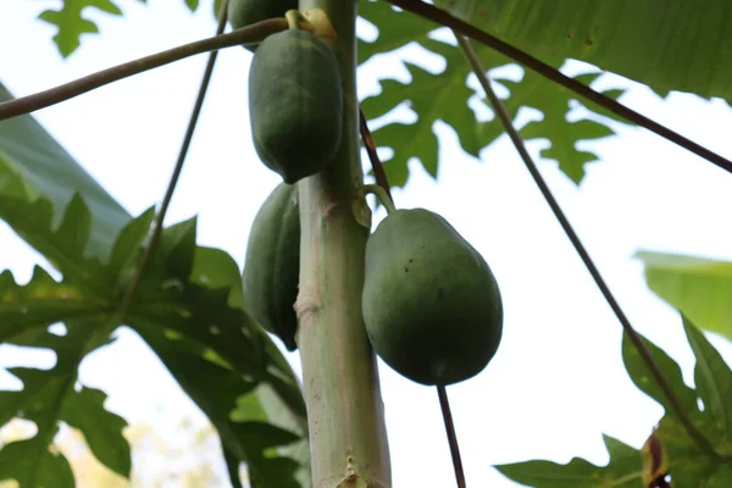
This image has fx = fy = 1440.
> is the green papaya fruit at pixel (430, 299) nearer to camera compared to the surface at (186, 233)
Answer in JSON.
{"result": true}
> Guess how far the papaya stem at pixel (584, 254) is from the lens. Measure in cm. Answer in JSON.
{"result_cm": 161}
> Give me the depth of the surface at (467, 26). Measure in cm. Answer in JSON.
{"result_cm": 151}
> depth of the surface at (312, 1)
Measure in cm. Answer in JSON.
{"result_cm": 147}
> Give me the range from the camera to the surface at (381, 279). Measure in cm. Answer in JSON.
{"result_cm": 129}
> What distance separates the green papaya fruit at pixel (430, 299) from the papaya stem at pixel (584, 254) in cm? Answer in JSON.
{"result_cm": 39}
